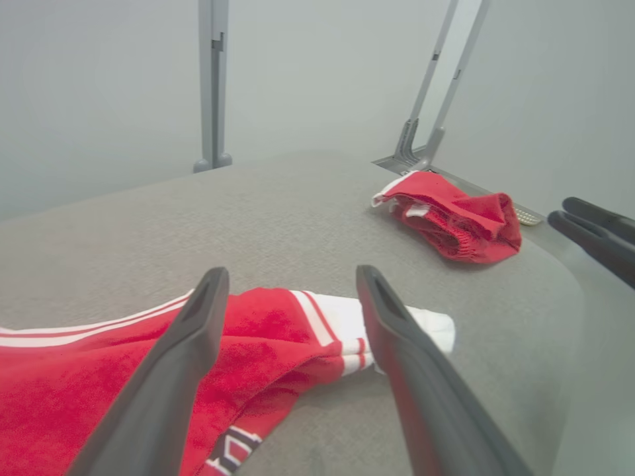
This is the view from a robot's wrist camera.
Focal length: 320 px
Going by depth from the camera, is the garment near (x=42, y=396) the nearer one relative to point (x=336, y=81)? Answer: Yes
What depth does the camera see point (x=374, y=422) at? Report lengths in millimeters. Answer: 218 millimeters
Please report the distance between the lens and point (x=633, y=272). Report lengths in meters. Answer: 0.175 meters
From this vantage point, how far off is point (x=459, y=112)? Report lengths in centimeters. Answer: 127.2 centimeters
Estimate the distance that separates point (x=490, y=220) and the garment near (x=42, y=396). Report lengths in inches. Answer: 15.9 inches
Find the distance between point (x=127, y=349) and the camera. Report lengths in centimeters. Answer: 17.3 centimeters
